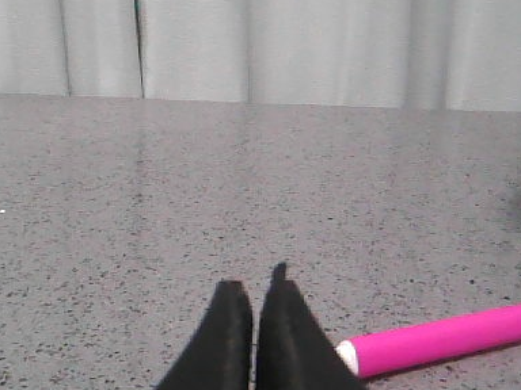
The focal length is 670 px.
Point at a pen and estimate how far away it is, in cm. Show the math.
Pixel: (460, 335)
Opposite edges: (464, 315), (472, 354)
Span in pixels = √((472 - 464)² + (354 - 315)²) = 40 px
Physical span ≈ 1.6 cm
Distance from the camera = focal length × physical span / span in pixels = 670 × 1.6 / 40 = 26.8 cm
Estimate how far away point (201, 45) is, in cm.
63.3
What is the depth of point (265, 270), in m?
0.350
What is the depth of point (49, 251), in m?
0.362
